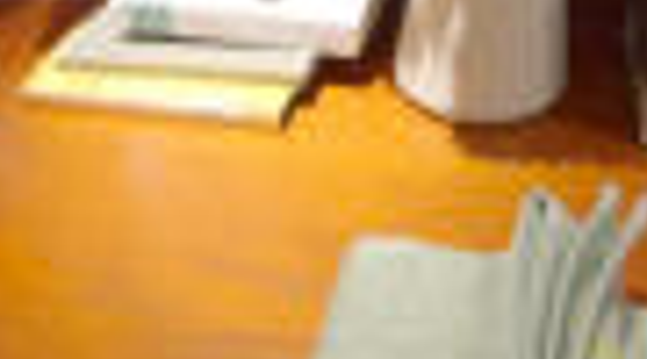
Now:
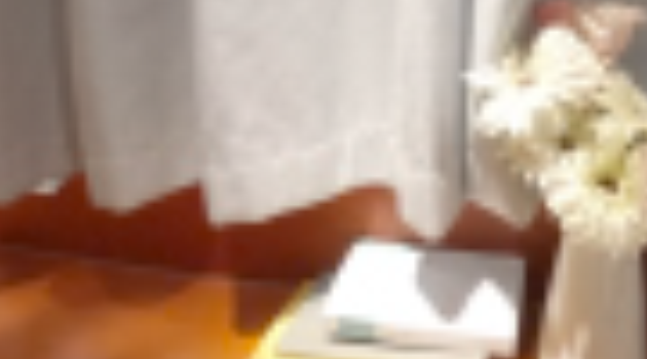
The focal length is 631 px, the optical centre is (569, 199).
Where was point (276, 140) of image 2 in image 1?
out of view
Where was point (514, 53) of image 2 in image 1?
out of view
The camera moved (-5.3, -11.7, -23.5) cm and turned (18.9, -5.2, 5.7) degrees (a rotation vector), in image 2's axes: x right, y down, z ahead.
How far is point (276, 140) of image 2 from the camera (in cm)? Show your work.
In image 1: out of view, so can't triangulate
Estimated depth ≈ 63.3 cm
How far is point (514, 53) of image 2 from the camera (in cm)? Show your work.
In image 1: out of view, so can't triangulate
Estimated depth ≈ 56.2 cm
